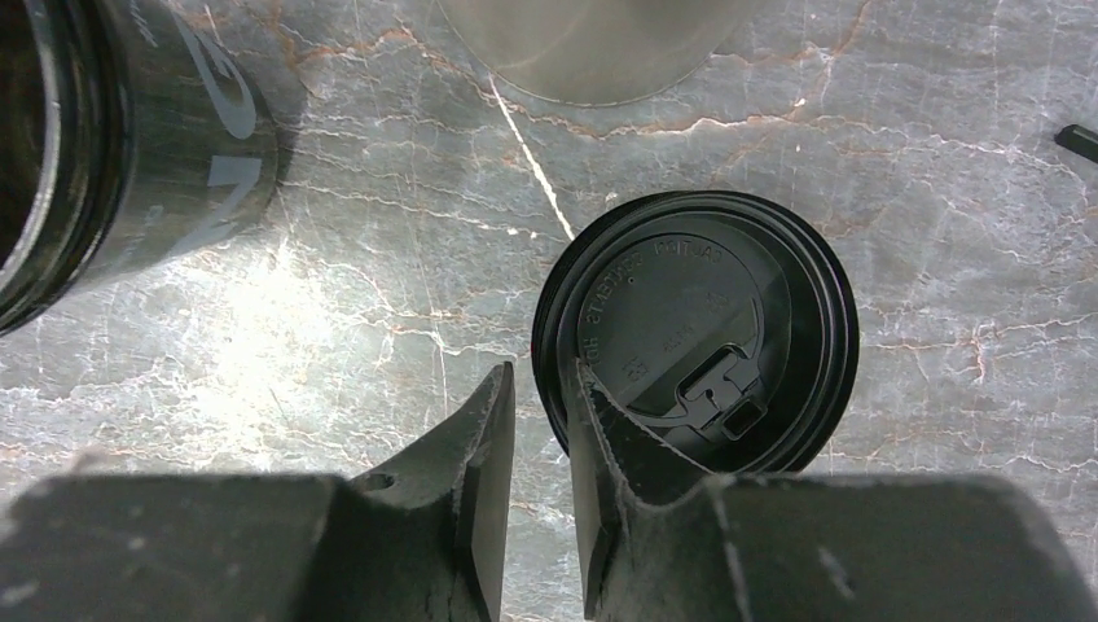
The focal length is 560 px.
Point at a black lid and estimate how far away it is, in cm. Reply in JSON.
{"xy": [695, 301], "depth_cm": 16.6}
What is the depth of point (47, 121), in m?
0.078
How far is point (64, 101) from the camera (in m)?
0.078
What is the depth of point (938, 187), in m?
0.189
